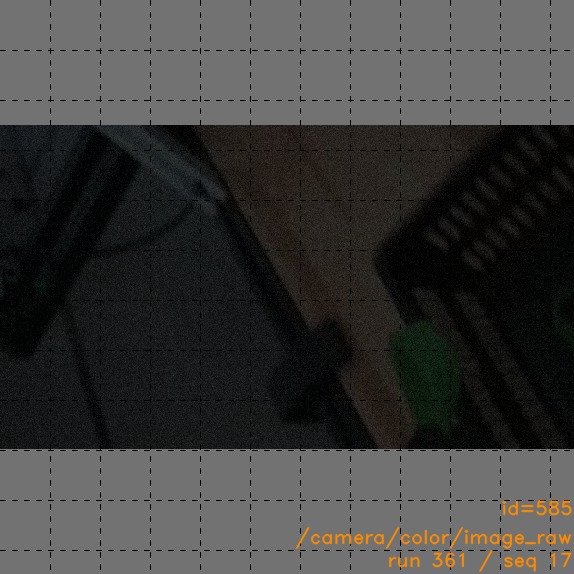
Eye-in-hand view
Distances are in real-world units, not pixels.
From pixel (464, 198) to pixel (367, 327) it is 10.3 cm.
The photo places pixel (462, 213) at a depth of 23.6 cm.
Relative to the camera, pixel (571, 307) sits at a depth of 23.3 cm.
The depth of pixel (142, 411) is 209.6 cm.
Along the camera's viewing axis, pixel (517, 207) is 23.8 cm out.
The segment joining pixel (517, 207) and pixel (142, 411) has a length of 198.9 cm.
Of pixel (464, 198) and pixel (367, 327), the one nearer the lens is pixel (464, 198).
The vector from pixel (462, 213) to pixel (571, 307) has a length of 5.7 cm.
